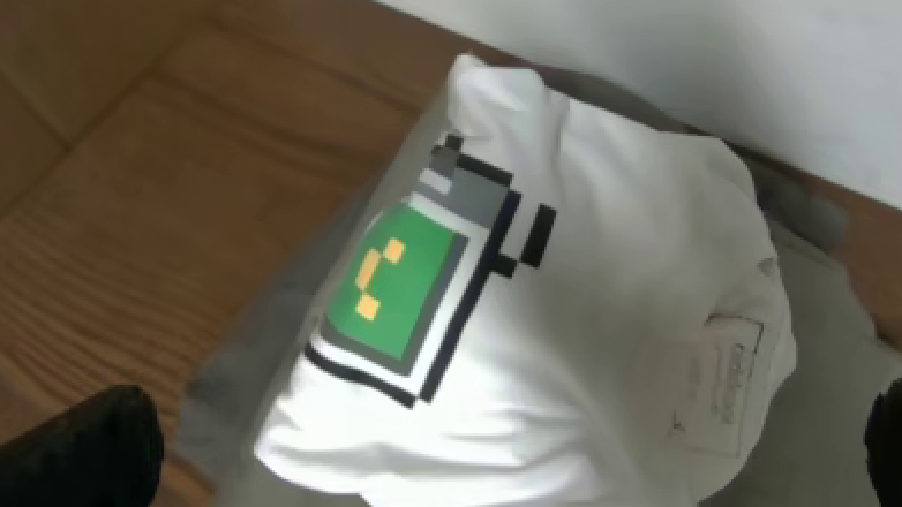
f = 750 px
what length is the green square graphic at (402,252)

~2.3 inches

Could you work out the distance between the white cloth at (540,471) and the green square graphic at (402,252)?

~4.1 inches

